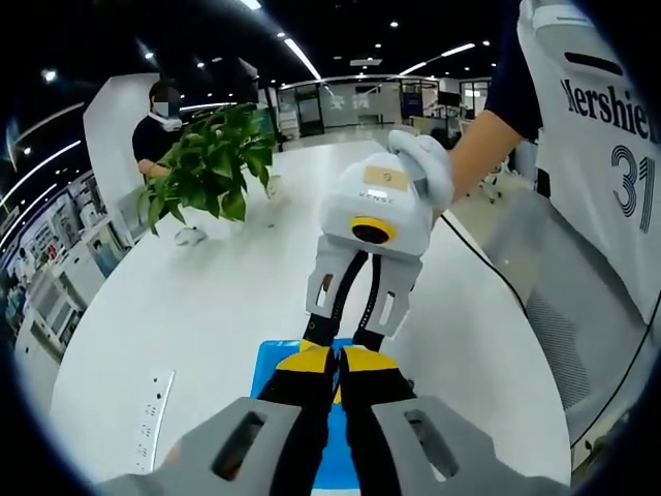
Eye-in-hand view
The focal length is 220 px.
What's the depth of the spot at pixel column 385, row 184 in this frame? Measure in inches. 5 in
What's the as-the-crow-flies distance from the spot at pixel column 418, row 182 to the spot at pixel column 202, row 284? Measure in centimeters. 45 cm
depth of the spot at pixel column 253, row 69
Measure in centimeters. 125 cm
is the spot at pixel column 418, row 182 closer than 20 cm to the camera yep
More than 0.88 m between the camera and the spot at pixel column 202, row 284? nope
